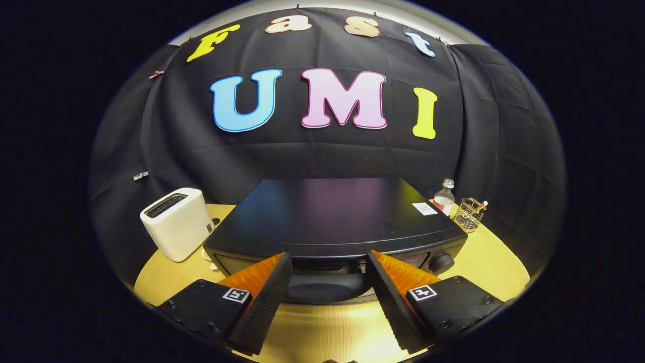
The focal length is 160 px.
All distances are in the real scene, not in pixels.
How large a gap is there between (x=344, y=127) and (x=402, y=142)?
0.29 meters

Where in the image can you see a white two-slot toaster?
(177, 222)

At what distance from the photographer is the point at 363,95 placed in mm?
593

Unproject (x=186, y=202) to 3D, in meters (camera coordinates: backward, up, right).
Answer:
(-0.312, -0.043, -0.368)

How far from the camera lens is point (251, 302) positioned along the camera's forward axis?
6.1cm

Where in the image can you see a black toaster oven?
(332, 214)

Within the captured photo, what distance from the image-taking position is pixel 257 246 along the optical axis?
0.15 metres

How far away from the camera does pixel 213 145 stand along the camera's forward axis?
0.57 m

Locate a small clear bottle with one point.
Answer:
[444,197]

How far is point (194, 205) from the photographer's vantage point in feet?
1.12

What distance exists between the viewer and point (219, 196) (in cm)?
65.9

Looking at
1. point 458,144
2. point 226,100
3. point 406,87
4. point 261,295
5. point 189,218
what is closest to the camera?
point 261,295

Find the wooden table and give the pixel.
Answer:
[323, 332]

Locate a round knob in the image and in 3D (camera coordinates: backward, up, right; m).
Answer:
(441, 262), at (-0.153, -0.109, 0.147)

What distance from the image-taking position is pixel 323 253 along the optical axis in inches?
5.86

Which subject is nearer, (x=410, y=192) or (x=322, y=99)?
(x=410, y=192)

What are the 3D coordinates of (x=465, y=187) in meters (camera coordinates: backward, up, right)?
(-0.778, 0.006, 0.885)

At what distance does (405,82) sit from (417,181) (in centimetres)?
60.4

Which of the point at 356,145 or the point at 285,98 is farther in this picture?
the point at 356,145

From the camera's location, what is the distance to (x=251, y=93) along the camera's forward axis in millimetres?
521

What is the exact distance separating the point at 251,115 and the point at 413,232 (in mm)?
693

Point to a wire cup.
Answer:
[470, 212]

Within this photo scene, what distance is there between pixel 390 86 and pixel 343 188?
26.29 inches
